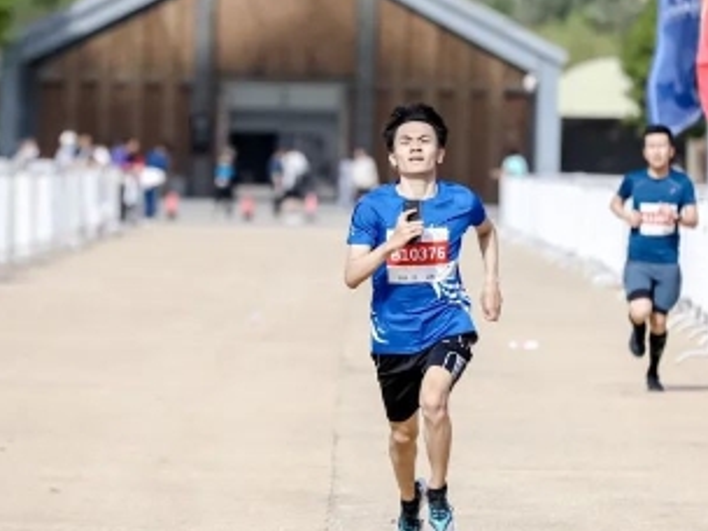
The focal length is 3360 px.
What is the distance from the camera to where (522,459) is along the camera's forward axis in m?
16.0

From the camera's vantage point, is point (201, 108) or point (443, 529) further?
point (201, 108)

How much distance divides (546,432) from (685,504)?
3567 mm

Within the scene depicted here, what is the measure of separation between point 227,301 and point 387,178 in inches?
1887

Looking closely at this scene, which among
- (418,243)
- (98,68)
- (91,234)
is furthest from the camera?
(98,68)

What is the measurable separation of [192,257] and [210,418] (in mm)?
26693

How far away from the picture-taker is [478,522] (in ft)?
43.8

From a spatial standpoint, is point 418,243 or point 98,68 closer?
point 418,243

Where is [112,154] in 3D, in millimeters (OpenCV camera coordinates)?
(-4879, -2240, 68061)

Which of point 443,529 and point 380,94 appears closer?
point 443,529

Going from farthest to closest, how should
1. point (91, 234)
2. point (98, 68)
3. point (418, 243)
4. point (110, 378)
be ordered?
point (98, 68), point (91, 234), point (110, 378), point (418, 243)

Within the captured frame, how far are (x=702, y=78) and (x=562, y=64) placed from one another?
168 feet

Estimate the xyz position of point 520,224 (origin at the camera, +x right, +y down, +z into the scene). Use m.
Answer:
(2.84, -0.70, 57.30)

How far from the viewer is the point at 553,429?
701 inches

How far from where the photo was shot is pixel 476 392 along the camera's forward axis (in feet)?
67.5

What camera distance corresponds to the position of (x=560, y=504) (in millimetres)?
14048

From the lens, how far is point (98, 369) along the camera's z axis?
2226cm

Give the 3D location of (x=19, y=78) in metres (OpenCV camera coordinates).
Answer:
(-7.58, -4.25, 76.27)

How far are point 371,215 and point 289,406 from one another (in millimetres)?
7557

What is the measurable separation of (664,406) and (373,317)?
304 inches

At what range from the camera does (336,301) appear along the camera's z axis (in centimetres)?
3242

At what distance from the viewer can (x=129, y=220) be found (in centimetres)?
6335

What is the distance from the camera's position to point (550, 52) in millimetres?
76139
